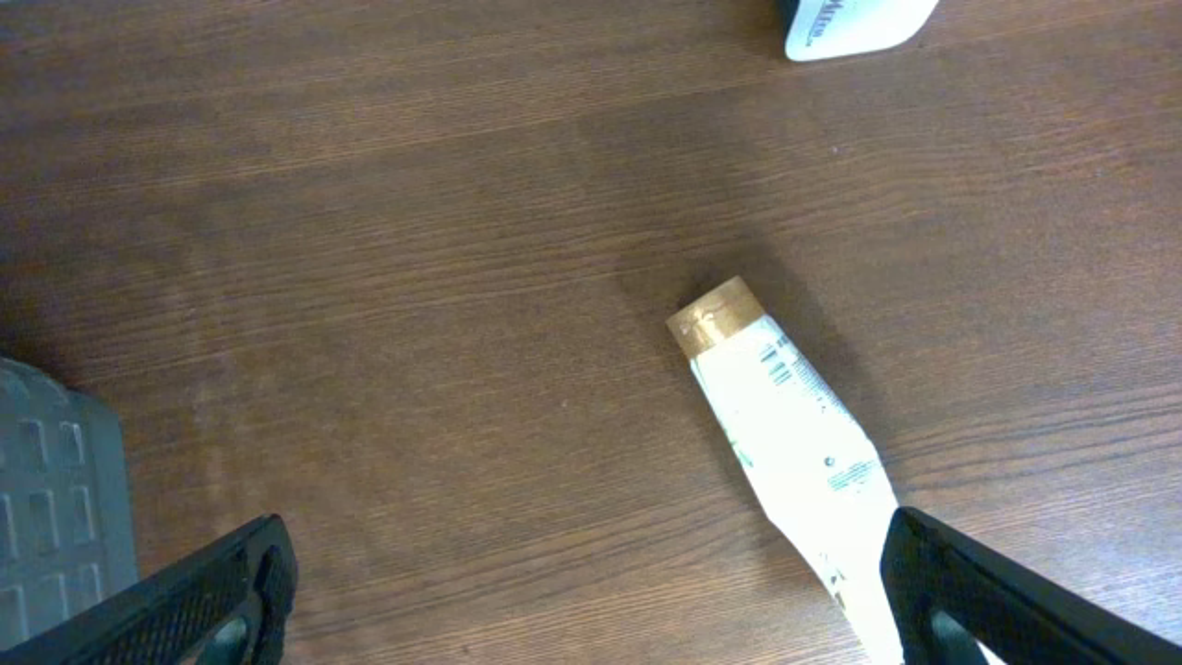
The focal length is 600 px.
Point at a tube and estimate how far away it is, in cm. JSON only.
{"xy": [802, 446], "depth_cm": 30.7}
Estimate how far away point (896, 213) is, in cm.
37.2
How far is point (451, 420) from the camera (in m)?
0.343
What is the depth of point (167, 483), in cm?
33.4
